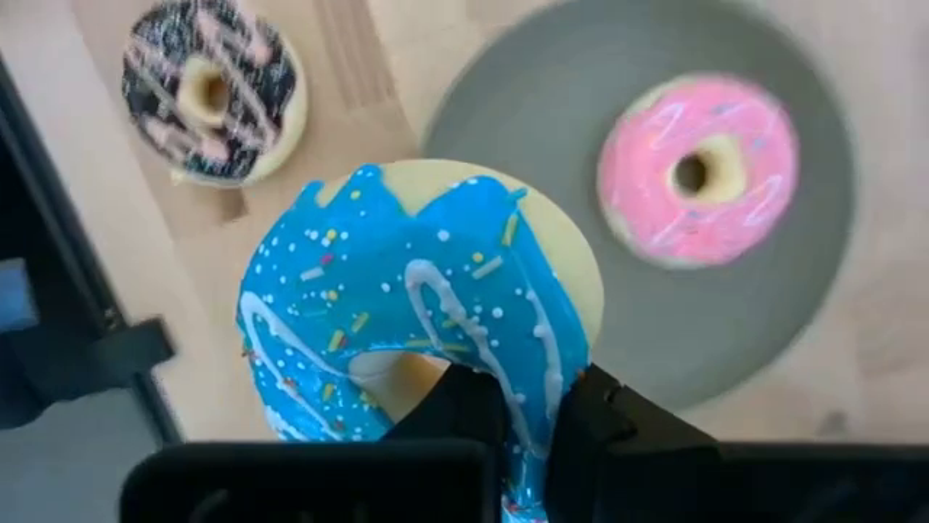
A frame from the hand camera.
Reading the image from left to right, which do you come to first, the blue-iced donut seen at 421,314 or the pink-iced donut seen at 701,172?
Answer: The blue-iced donut.
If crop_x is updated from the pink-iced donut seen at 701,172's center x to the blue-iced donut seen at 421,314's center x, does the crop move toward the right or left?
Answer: Left.
